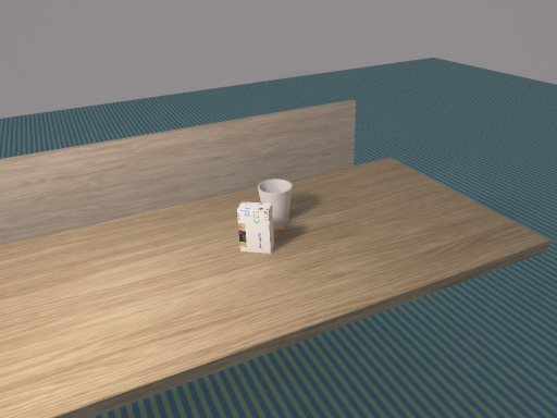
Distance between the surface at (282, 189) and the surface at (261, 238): 18.6 cm
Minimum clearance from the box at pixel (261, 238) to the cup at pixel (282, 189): 7.4 cm
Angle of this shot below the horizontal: 27°
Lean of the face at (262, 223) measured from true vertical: 0°
